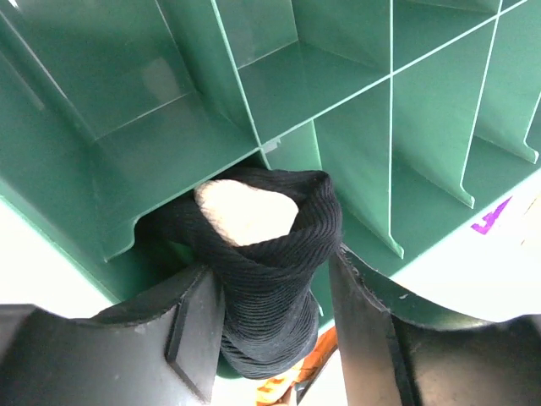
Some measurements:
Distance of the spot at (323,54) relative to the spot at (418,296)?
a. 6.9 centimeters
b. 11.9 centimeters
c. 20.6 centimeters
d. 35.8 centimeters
b.

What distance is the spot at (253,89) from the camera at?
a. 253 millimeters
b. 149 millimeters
b.

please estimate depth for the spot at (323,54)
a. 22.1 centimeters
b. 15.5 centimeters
b.

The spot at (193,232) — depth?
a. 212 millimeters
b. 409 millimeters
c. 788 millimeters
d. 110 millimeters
d.

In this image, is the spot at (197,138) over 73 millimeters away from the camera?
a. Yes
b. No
a.

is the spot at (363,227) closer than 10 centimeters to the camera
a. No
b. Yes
a.

